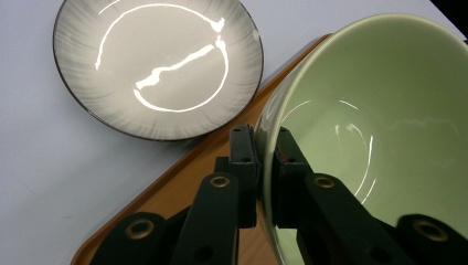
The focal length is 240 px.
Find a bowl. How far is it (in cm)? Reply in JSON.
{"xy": [160, 59], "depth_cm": 29.4}
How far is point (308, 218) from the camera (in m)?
0.07
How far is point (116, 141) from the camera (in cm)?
24.9
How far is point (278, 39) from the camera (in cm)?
36.2
